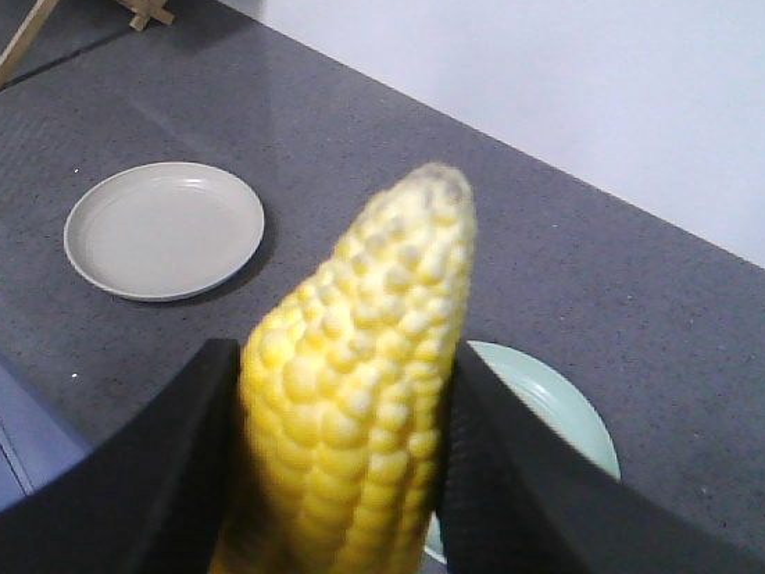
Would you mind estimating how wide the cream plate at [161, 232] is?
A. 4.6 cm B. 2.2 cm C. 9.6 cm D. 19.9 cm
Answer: D
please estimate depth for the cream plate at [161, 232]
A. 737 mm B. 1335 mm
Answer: A
